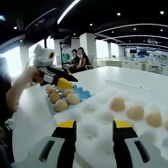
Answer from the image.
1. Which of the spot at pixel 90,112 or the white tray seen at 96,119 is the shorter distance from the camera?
the white tray seen at 96,119
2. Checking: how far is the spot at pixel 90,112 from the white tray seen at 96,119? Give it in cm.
2.7 cm
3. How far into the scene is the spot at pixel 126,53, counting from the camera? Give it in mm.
5362 mm
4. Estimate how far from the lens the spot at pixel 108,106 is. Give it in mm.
175 mm
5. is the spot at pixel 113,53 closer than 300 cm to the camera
no
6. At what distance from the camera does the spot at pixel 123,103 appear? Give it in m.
0.153 m
